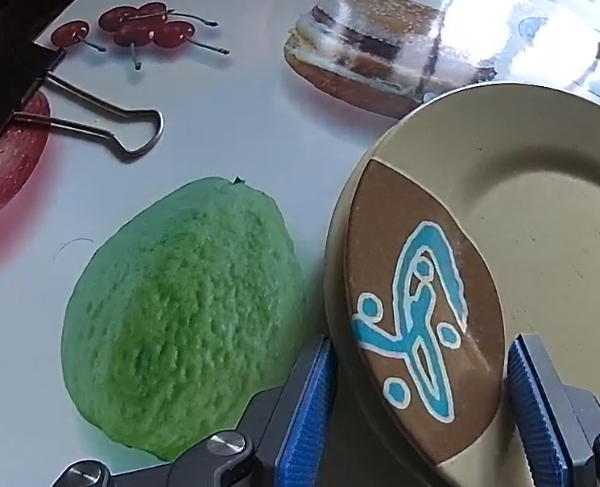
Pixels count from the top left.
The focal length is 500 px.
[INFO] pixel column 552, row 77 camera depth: 20.7 centimetres
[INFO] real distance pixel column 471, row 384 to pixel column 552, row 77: 16.9 centimetres
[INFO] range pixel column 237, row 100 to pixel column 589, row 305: 14.4 centimetres
